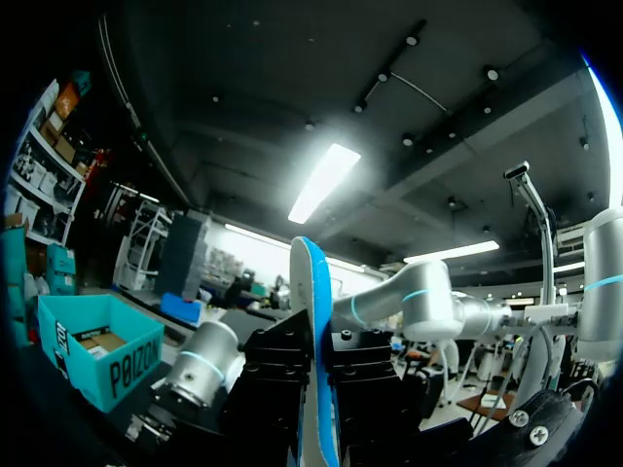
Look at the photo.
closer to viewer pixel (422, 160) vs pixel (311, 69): Pixel (311, 69)
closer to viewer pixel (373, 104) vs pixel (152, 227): Pixel (373, 104)
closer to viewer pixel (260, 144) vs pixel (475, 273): Pixel (260, 144)
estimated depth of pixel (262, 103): 1.78 meters
